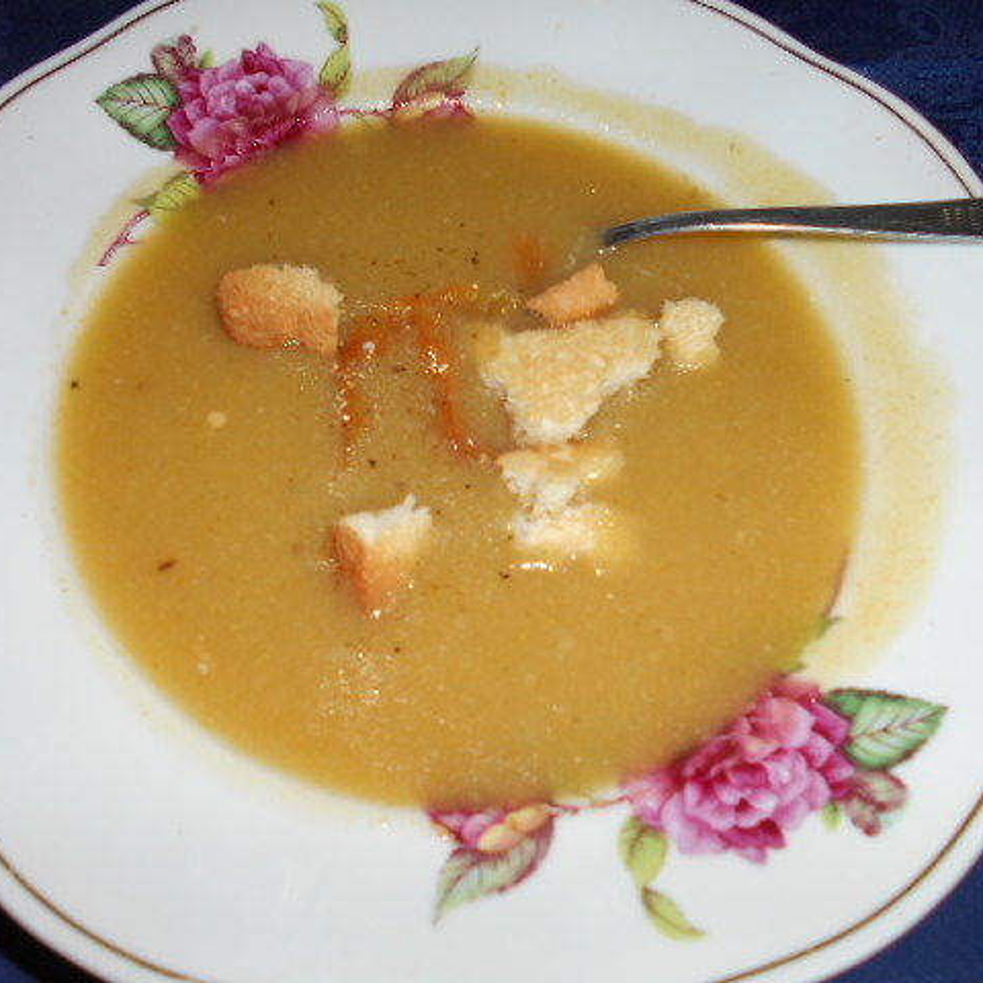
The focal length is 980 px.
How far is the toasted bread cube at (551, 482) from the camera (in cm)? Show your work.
Edges: (500, 475), (622, 460)
Physical size ≈ 2.5 cm
Apparent size = √((622 − 500)² + (475 − 460)²) = 123 px
Depth = focal length × physical size ÷ apparent size = 980 × 2.5 ÷ 123 = 19.9 cm
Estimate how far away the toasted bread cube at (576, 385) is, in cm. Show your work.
Edges: (480, 375), (662, 349)
Physical size ≈ 3.9 cm
Apparent size = √((662 − 480)² + (375 − 349)²) = 184 px
Depth = focal length × physical size ÷ apparent size = 980 × 3.9 ÷ 184 = 20.8 cm
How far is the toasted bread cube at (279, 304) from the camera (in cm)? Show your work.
Edges: (217, 309), (343, 309)
Physical size ≈ 2.7 cm
Apparent size = 343 − 217 = 126 px
Depth = focal length × physical size ÷ apparent size = 980 × 2.7 ÷ 126 = 21.0 cm
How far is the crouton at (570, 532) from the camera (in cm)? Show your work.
Edges: (510, 538), (618, 524)
Physical size ≈ 2.1 cm
Apparent size = √((618 − 510)² + (538 − 524)²) = 109 px
Depth = focal length × physical size ÷ apparent size = 980 × 2.1 ÷ 109 = 18.9 cm
